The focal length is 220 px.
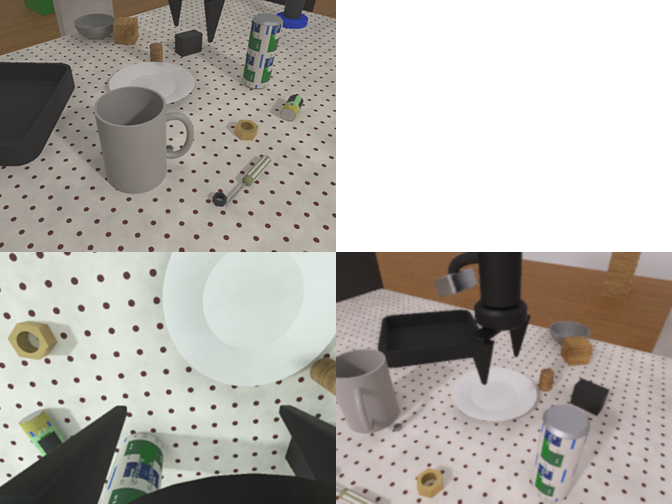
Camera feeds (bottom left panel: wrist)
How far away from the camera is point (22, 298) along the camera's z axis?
0.716 feet

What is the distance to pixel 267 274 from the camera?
193mm

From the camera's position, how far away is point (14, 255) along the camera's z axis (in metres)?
0.204

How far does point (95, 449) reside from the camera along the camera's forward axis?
8.0 cm

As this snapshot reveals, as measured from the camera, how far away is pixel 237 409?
252 millimetres

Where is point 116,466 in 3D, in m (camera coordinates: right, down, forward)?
(-0.050, 0.088, 0.227)

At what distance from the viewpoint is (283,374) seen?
218 mm

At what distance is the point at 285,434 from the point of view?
10.33 inches

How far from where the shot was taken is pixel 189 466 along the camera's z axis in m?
0.288

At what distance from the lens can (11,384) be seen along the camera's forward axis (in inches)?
10.01

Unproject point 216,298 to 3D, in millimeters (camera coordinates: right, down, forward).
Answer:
(46, -74, 204)
